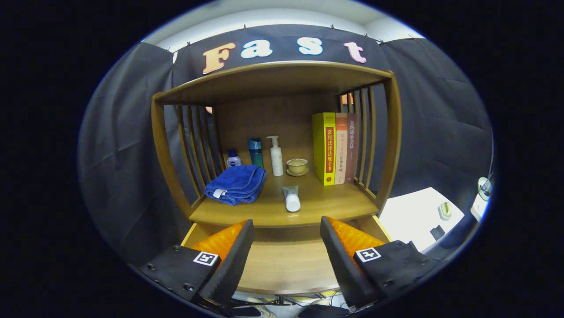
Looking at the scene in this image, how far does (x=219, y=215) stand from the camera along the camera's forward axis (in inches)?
13.50

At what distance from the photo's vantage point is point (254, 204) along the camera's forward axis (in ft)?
1.286

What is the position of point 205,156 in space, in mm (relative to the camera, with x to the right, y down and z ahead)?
(-292, -36, 468)

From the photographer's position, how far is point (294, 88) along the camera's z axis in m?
0.384

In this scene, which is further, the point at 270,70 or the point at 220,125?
the point at 220,125

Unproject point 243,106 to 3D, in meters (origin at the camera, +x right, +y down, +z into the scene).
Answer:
(-0.174, -0.270, 0.525)

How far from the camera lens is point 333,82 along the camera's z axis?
29.1cm

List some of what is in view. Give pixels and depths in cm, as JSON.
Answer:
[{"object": "folded blue towel", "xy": [236, 184], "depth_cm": 40.7}, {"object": "drawer", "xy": [286, 260], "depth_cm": 29.8}, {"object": "little bowl", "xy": [297, 166], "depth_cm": 54.4}, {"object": "countertop", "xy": [335, 201], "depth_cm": 38.1}, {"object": "white tube", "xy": [291, 198], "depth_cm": 36.3}, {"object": "pump bottle", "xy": [276, 156], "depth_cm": 56.2}]

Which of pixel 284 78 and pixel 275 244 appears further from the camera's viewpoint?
pixel 275 244

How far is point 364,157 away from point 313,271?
1.308 ft

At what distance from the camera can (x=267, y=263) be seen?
0.292 metres

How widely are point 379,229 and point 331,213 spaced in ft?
0.455

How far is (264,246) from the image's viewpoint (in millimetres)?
352

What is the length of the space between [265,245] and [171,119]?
1059 mm

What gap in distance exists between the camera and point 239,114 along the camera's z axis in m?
0.537

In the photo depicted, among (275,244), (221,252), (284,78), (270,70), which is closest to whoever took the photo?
(221,252)

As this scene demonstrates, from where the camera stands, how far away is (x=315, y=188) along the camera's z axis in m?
0.462

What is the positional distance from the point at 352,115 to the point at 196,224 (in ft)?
1.941
